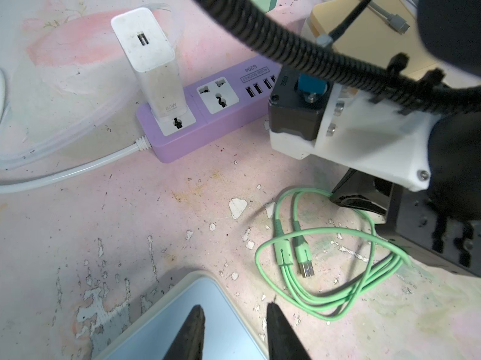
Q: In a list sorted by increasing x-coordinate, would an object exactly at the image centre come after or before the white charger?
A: After
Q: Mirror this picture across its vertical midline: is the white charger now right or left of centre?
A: Right
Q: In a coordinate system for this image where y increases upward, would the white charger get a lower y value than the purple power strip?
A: No
